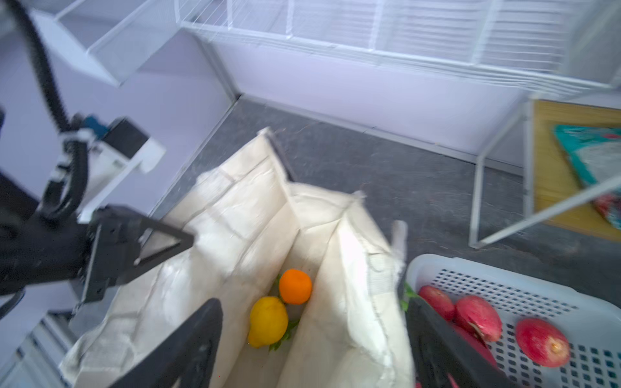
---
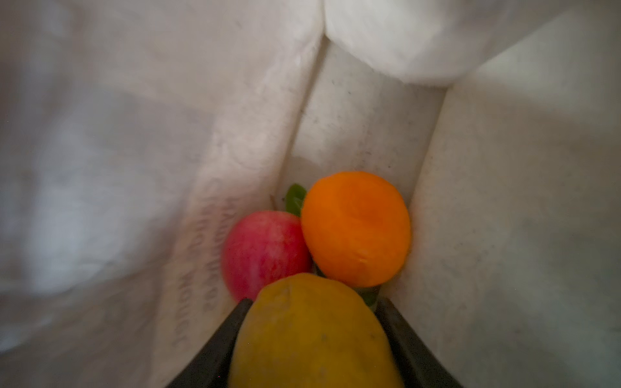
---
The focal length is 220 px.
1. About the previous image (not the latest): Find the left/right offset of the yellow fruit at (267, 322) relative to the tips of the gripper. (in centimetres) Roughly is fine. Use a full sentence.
I need to move sideways to line up with the yellow fruit at (267, 322), and the move is 7 centimetres left.
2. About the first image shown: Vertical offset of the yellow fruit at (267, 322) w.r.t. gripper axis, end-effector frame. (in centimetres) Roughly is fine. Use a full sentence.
The up/down offset of the yellow fruit at (267, 322) from the tool axis, in the tool frame, is 26 centimetres down.
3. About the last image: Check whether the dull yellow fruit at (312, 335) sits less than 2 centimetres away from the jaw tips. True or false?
false
